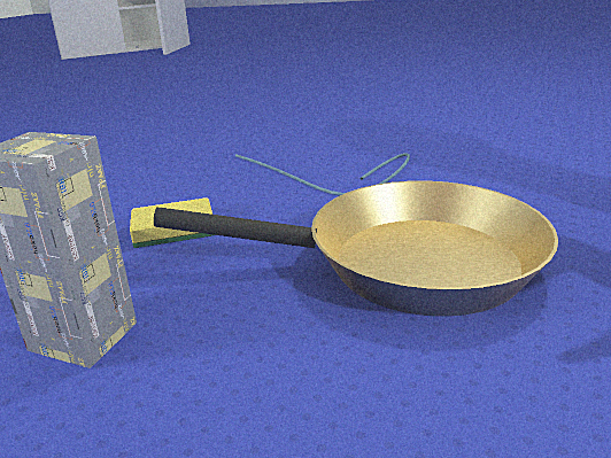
Depth-wise, which is further back, pixel <125, 289> or pixel <74, 226>? Reply in plain English.
Pixel <125, 289>.
Kindly provide the distance between pixel <74, 226> and the pan near <411, 243>. In centimetres, please. Round it. Reply in plain English.
Close to 36 centimetres.
At what distance from the camera does the pan near <411, 243> appear, in centimetres? Round it. Reply in plain English.
Depth: 61 centimetres.
distance camera the box near <55, 242>
In centimetres, please. Round it. Reply in plain English.
39 centimetres or so.
How far is pixel <518, 28> from me, looking through this camera, in centimetres? Round it. Reply in plain English.
Close to 210 centimetres.
Pixel <91, 331> or pixel <103, 444>, which one's closer? Reply in plain English.
That would be pixel <103, 444>.
Report the depth value at pixel <87, 230>. In centimetres, please. Round it. Reply in plain English.
Depth: 42 centimetres.
Pixel <87, 230> is how far from the box near <55, 242>, in centimetres? Round it. Reply in plain English.
Around 3 centimetres.
